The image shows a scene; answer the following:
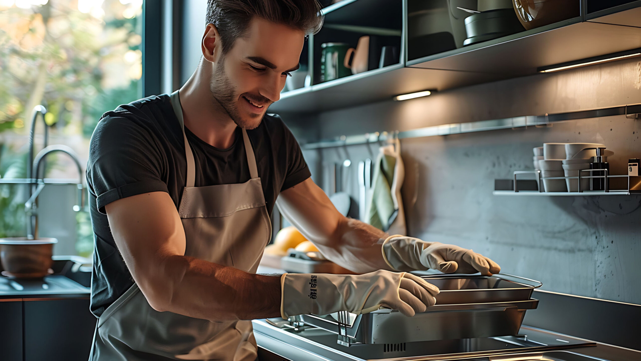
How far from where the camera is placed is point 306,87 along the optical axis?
79.5 inches

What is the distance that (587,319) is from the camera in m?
1.41

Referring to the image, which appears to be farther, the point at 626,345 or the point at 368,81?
the point at 368,81

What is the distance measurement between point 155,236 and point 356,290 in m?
0.36

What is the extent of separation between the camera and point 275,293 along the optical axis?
3.08 feet

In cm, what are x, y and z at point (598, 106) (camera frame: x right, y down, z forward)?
(71, -19, 142)

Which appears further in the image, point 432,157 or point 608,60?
point 432,157

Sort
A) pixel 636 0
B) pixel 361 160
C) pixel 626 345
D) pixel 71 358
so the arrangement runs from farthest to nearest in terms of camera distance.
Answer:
pixel 361 160 > pixel 71 358 > pixel 626 345 > pixel 636 0

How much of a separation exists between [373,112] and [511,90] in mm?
667

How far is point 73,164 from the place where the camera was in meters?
2.73

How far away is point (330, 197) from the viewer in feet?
7.93

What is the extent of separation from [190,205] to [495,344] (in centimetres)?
77

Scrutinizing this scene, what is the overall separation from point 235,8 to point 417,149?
1.02 meters

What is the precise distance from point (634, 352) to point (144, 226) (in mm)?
1102

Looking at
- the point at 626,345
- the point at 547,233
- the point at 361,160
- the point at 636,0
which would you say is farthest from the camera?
the point at 361,160

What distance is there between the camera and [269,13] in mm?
1146

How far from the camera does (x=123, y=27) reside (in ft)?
9.38

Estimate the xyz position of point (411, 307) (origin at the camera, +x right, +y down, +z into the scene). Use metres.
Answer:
(0.15, 0.22, 0.95)

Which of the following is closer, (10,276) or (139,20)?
(10,276)

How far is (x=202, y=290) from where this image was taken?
3.05 feet

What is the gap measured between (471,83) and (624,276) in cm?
73

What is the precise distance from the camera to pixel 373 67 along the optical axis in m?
1.78

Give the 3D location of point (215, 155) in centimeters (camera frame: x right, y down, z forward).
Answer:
(-24, -6, 130)
